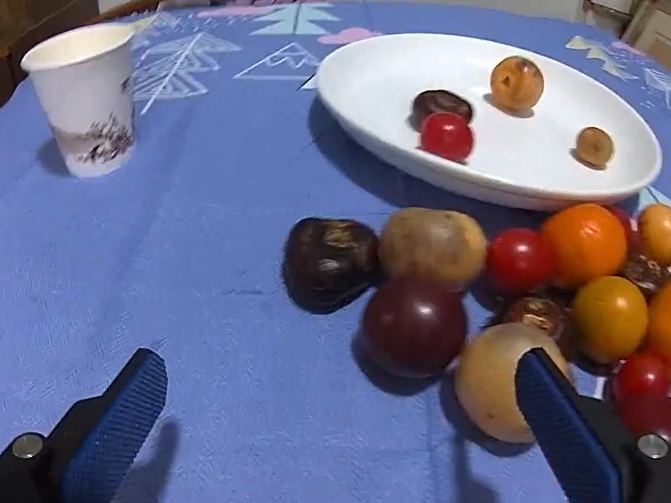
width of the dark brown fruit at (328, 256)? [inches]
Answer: I'd estimate 1.6 in.
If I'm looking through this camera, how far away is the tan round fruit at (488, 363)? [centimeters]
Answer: 13.9 cm or so.
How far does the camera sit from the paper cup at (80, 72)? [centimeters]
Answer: I'd estimate 20.3 cm.
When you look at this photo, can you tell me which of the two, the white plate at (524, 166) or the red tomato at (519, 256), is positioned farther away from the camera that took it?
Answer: I'd go with the white plate.
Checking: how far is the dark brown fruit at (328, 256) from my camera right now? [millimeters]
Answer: Close to 185 mm.
